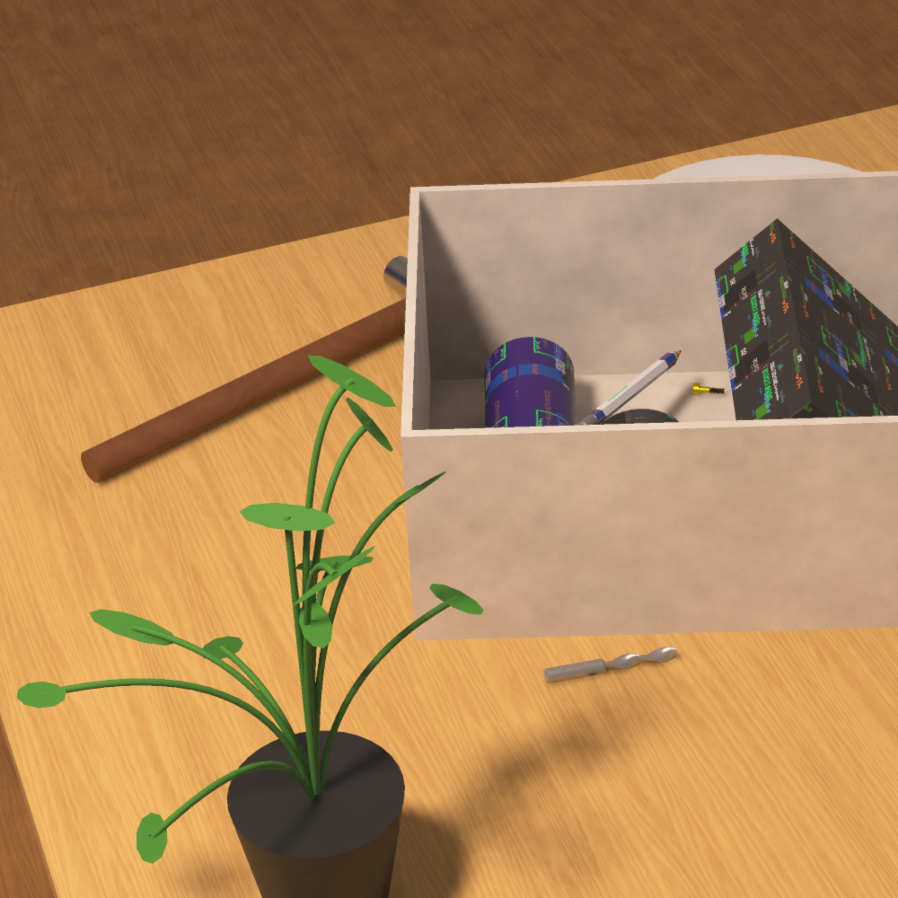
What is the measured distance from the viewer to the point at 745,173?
2.068 m

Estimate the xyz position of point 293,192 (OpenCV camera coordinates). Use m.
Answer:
(-0.220, -0.362, 3.462)

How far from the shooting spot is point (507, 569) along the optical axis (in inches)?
62.81

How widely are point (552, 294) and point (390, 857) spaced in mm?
553

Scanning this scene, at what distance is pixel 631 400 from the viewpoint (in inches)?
72.14

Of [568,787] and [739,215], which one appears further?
[739,215]

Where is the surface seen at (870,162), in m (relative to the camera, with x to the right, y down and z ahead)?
(0.361, -0.245, 2.096)

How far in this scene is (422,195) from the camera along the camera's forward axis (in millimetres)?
1766

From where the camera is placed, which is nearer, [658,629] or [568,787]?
[568,787]

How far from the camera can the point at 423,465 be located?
1544 millimetres

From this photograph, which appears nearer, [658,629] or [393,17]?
[658,629]

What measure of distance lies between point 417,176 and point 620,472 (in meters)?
1.984

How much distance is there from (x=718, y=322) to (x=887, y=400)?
0.193 m

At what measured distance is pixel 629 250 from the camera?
1793mm

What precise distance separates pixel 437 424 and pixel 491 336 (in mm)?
80

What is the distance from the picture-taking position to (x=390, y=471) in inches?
70.12

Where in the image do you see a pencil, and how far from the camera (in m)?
(631, 389), 1.747 m

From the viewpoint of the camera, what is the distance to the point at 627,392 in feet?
5.716
